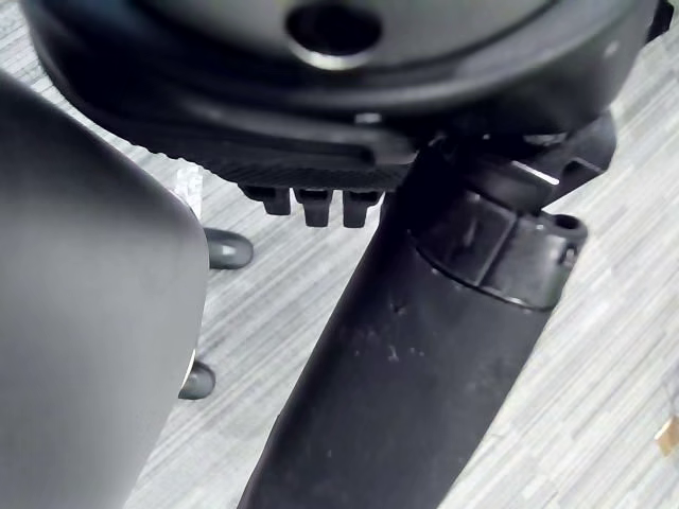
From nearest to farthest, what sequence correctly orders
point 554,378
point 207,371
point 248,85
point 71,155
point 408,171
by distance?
point 248,85 < point 408,171 < point 71,155 < point 207,371 < point 554,378

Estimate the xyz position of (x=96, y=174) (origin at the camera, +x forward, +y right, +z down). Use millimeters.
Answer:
(119, -97, -37)

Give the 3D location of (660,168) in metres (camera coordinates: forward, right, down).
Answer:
(0.818, 0.805, -0.273)

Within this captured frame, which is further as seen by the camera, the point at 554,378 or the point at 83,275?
the point at 554,378

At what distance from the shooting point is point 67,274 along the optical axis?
107mm

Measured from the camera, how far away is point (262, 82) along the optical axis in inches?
1.86

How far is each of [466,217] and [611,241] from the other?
3.222 ft

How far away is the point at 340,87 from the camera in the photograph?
0.155ft

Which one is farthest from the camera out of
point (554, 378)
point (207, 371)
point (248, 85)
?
point (554, 378)

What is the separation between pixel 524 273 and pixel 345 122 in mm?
43

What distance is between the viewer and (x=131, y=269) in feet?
0.44

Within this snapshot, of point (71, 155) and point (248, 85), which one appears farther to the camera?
point (71, 155)

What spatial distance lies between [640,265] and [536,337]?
1072 mm

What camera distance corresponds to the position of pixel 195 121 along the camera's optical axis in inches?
2.06

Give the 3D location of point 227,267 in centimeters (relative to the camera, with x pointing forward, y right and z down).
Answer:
(56.0, -22.4, -0.7)

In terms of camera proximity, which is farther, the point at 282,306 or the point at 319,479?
the point at 282,306

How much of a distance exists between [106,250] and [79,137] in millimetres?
43

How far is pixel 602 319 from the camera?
83.5cm

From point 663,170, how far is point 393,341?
1.14 meters

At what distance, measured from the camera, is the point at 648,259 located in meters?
0.85

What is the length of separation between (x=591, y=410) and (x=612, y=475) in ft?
0.96

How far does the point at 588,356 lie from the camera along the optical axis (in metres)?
0.84

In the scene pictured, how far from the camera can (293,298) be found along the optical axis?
0.60m
